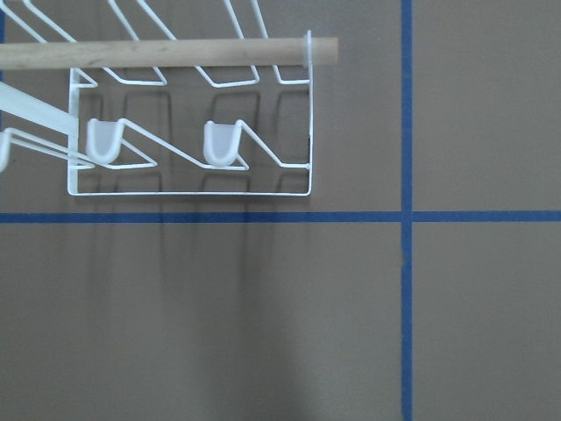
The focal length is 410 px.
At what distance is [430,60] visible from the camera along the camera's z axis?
14.72 inches

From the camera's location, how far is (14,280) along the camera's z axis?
39.5cm

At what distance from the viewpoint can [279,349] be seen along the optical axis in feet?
1.237

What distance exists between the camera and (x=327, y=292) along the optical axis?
375 millimetres

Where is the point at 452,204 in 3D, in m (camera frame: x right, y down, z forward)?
(0.156, -0.004, 0.370)

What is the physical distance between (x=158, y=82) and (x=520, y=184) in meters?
0.348

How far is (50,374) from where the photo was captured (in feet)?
1.281

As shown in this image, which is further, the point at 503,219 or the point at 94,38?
the point at 94,38

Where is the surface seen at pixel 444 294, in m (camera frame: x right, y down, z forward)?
(0.148, 0.077, 0.369)

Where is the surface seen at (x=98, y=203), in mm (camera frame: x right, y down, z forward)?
(-176, -6, 390)

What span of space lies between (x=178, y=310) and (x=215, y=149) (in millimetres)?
217

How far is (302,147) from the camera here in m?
0.379

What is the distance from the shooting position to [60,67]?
21.7 centimetres

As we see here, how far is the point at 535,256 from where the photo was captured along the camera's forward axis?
364 mm

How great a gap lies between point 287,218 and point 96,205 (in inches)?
7.26

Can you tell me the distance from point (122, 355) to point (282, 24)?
34.9 centimetres

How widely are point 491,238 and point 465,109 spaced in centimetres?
12.0

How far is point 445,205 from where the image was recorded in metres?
0.370

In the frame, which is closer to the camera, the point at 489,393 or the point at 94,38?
the point at 489,393

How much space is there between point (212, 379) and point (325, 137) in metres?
0.250

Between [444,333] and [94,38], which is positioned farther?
[94,38]
